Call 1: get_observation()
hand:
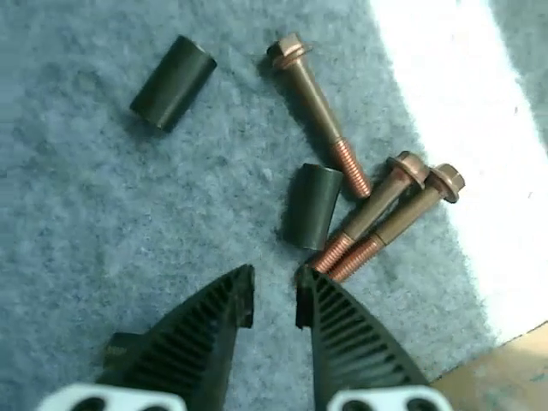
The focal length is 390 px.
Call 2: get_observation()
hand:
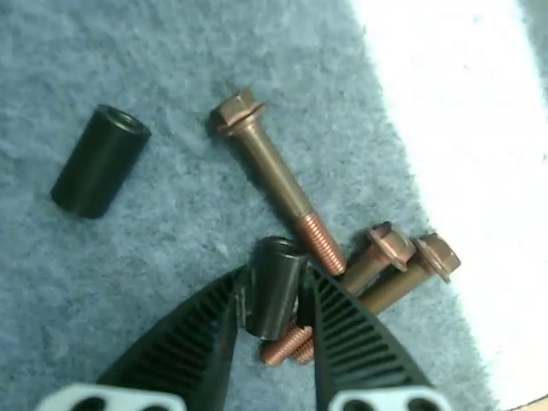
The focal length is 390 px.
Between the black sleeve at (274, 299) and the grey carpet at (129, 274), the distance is 0.06 m.
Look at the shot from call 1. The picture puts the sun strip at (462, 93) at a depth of 0.18 m.
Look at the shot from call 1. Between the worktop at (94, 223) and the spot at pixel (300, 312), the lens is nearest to the spot at pixel (300, 312).
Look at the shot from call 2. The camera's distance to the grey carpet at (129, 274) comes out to 0.14 m.
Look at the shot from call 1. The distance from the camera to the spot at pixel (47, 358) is 0.16 m.
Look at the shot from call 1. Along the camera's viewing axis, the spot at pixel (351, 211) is 0.18 m out.
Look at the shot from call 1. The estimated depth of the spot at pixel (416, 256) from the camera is 0.18 m.
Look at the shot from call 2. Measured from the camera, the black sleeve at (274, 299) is 0.14 m away.
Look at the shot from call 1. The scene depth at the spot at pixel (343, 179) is 0.17 m.
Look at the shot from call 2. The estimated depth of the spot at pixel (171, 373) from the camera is 0.08 m.
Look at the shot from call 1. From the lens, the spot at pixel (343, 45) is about 0.17 m away.
